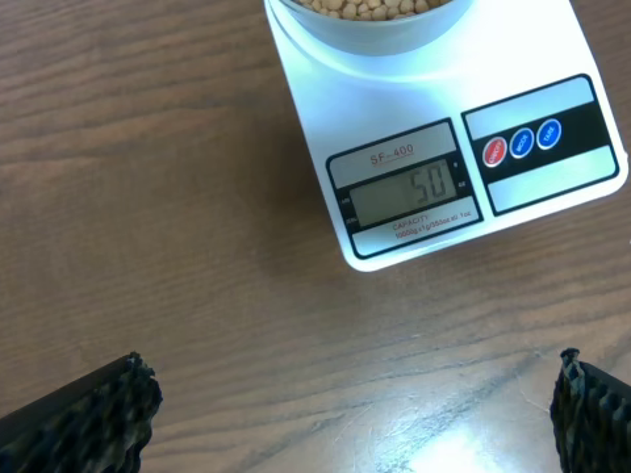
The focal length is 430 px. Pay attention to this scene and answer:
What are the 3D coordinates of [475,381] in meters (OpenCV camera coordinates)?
(0.083, 0.076, 0.215)

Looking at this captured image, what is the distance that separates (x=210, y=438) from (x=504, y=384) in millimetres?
158

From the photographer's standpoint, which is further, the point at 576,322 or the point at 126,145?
the point at 126,145

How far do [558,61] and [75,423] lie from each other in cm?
24.0

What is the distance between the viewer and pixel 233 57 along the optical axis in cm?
25.8

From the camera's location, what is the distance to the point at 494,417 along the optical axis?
0.211 m

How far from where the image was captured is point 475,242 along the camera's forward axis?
222 mm

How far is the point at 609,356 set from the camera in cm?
20.5

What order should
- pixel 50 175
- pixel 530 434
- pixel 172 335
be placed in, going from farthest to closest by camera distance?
pixel 50 175
pixel 172 335
pixel 530 434

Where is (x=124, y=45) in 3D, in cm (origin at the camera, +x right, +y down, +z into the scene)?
(-11.5, -11.6, 27.0)

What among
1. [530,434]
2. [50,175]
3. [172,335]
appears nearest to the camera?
[530,434]

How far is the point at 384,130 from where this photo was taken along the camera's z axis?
0.706 feet

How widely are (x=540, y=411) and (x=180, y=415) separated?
0.191 m

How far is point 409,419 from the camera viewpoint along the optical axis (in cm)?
21.8

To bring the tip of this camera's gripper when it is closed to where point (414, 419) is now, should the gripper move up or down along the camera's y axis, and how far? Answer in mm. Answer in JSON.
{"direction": "down", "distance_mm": 62}

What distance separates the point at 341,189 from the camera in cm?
21.8

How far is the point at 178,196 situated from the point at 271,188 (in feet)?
0.179

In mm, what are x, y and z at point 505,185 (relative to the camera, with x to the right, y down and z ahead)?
(96, -26, 208)

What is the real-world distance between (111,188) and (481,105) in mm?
213

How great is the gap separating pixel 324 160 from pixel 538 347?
14.8 centimetres

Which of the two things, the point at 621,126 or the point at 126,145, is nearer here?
the point at 621,126

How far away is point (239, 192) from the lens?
0.812ft

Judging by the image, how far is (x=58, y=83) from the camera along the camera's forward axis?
0.275 meters

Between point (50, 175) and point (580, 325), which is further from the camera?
point (50, 175)

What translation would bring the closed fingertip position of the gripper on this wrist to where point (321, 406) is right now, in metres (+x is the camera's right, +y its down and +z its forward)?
(-0.005, 0.056, 0.132)

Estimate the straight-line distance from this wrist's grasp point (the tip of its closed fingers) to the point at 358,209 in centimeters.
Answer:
13.2

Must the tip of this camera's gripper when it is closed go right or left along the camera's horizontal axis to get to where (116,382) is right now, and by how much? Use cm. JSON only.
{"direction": "left", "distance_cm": 4.8}
